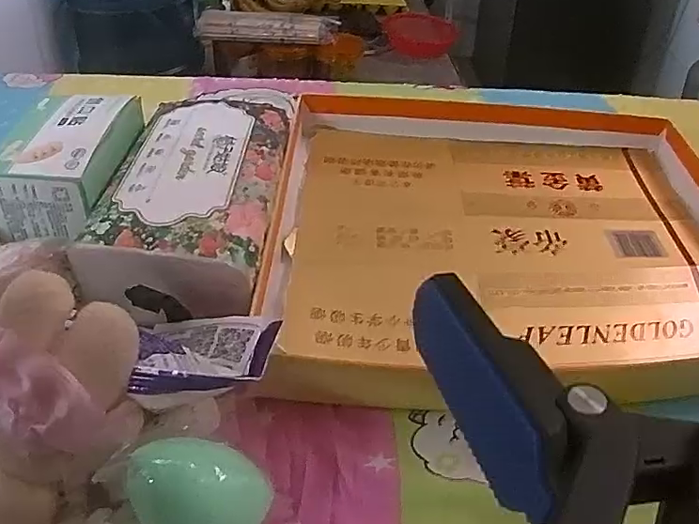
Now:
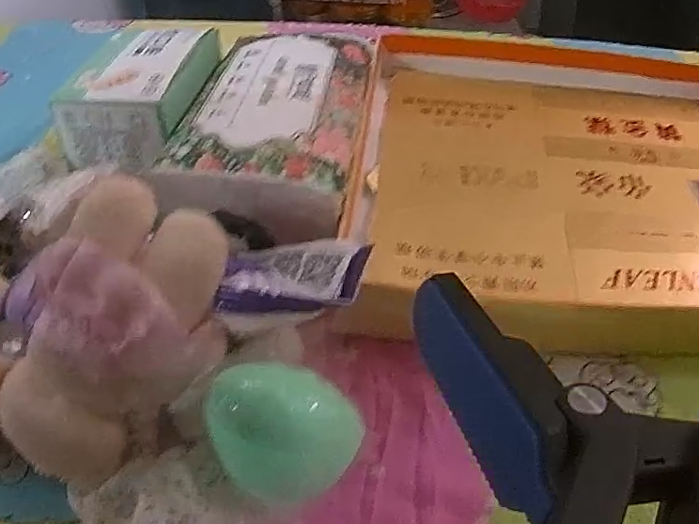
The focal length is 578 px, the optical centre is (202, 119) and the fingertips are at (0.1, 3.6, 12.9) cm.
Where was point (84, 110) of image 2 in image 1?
[9, 183]
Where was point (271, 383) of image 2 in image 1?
[182, 460]
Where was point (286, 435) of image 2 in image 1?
[197, 505]
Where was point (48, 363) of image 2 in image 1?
out of view
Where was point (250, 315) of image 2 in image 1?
[163, 394]
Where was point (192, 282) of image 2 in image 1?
[107, 368]
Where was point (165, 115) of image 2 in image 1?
[87, 189]
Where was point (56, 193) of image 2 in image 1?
out of view
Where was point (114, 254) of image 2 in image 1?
[33, 346]
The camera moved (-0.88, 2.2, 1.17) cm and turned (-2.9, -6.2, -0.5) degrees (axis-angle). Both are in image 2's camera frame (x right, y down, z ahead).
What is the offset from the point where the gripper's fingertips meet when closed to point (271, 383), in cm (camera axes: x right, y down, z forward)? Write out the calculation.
Match in image 1: (182, 460)
Lens distortion: too large to triangulate
Estimated depth ≈ 14.1 cm
Right of the camera ≈ 1.8 cm
Down from the camera ≈ 7.0 cm
Offset = (right, down, depth) − fingertips = (1.8, 7.0, 14.1) − (0.1, 3.6, 12.9) = (1.7, 3.4, 1.2) cm
Between the fingers? no
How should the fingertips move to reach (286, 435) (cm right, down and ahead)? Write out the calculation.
Match in image 1: (197, 505)
Lens distortion: too large to triangulate
Estimated depth ≈ 13.3 cm
Right of the camera ≈ 2.2 cm
Down from the camera ≈ 8.2 cm
Offset = (right, down, depth) − fingertips = (2.2, 8.2, 13.3) − (0.1, 3.6, 12.9) = (2.1, 4.6, 0.4) cm
Between the fingers? no
